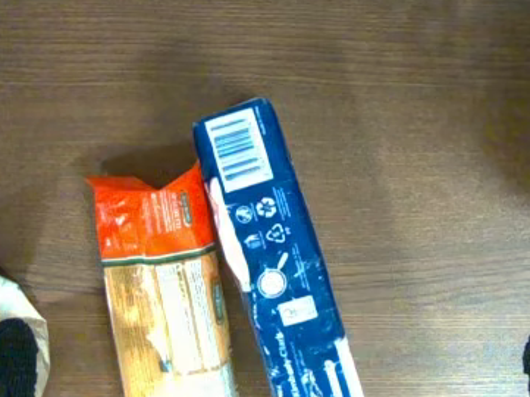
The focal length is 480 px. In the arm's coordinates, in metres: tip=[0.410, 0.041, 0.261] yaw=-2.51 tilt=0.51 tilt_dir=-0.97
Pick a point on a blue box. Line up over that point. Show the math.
Blue box: pixel (273, 256)
Where the gripper would land: (288, 247)
Error right in the picture ≈ -0.008 m
Error up in the picture ≈ -0.005 m
Picture right, in the arm's axes = (cos(yaw), sin(yaw)) = (cos(-2.51), sin(-2.51)) = (-0.807, -0.590)
Picture up, in the arm's axes = (-sin(yaw), cos(yaw)) = (0.590, -0.807)
Move = error right × picture right + error up × picture up = -0.008 × (-0.807, -0.590) + (-0.005) × (0.590, -0.807) = (0.004, 0.009) m
Goal = tip + move = (0.410, 0.041) + (0.004, 0.009) = (0.414, 0.050) m
Distance to move = √(0.004² + 0.009²) = 0.010 m
Lined up before the move (within 0.02 m)? 0.010 < 0.02, so yes
